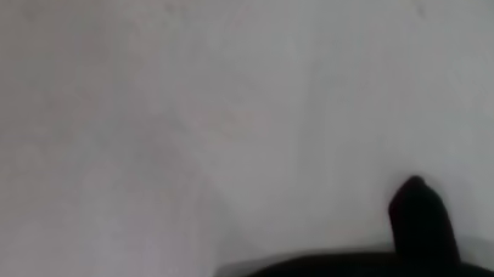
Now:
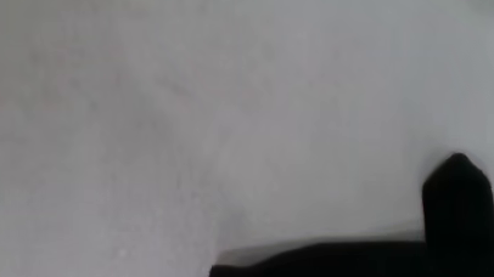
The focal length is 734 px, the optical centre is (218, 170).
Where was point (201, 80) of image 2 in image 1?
[189, 115]
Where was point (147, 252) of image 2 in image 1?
[150, 267]
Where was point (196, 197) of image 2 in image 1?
[190, 217]
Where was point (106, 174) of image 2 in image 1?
[111, 200]
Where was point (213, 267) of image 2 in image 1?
out of view
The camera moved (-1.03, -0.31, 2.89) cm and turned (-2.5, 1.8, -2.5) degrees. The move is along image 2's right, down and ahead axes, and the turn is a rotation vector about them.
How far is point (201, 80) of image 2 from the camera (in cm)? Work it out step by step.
Same point in image 1: (189, 115)
Lens distortion: small
With the camera's turn undone = (189, 115) rotated by (2.5, -1.8, 2.5) degrees = (169, 81)
Disparity in x = 169 - 201 = -32 px
Pixels from centre = 169 - 218 = -49 px
Depth = (focal length * move right - pixels from centre * move ahead) / disparity = (734 * (-1.03) - (-49) * 2.89) / (-32) = (-756.02 - (-141.61)) / (-32) = -614.41 / (-32) = 19.2 cm
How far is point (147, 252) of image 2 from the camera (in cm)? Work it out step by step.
Same point in image 1: (150, 267)
Lens distortion: small
With the camera's turn undone = (150, 267) rotated by (2.5, -1.8, 2.5) degrees = (124, 231)
Disparity in x = 124 - 147 = -23 px
Pixels from centre = 124 - 218 = -94 px
Depth = (focal length * move right - pixels from centre * move ahead) / disparity = (734 * (-1.03) - (-94) * 2.89) / (-23) = (-756.02 - (-271.66)) / (-23) = -484.36 / (-23) = 21.1 cm
